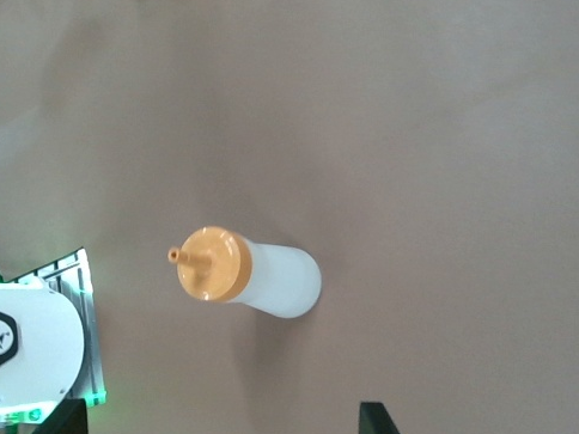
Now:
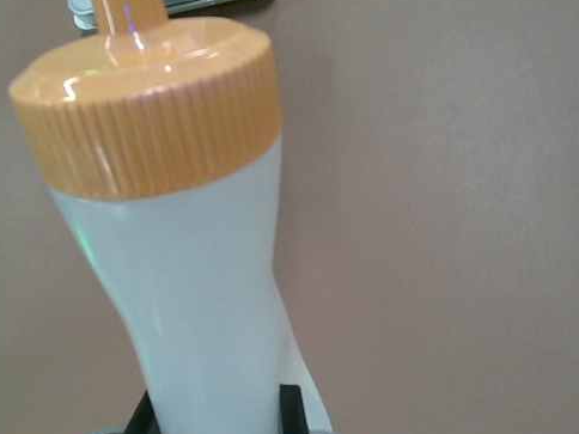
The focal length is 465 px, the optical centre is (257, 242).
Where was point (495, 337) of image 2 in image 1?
[470, 42]
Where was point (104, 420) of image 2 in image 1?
[218, 213]
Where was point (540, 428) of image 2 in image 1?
[516, 82]
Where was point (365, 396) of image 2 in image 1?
[393, 116]
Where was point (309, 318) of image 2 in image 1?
[341, 87]
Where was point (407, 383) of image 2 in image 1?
[419, 95]
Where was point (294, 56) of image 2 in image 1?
out of view
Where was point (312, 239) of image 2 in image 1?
[329, 39]
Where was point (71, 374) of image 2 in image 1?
[186, 196]
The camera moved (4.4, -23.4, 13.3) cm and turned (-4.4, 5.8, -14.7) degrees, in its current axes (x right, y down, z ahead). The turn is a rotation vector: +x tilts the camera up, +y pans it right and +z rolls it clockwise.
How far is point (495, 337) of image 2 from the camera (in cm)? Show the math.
In image 1: (470, 42)
Lens distortion: small
Without the rotation = (470, 42) rotated by (4.4, -5.8, 14.7) degrees = (468, 64)
Disparity in y = 64 - 337 = -273 px
Pixels from centre = 64 - 242 = -178 px
Depth = (focal length * move down - pixels from centre * move ahead) / disparity = (465 * (-23.4) - (-178) * 13.3) / (-273) = (-10881 - (-2367.4)) / (-273) = -8513.6 / (-273) = 31.2 cm
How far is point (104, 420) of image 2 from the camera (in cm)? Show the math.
In image 1: (218, 213)
Lens distortion: small
Without the rotation = (218, 213) rotated by (4.4, -5.8, 14.7) degrees = (183, 161)
Disparity in y = 161 - 420 = -259 px
Pixels from centre = 161 - 242 = -81 px
Depth = (focal length * move down - pixels from centre * move ahead) / disparity = (465 * (-23.4) - (-81) * 13.3) / (-259) = (-10881 - (-1077.3)) / (-259) = -9803.7 / (-259) = 37.9 cm
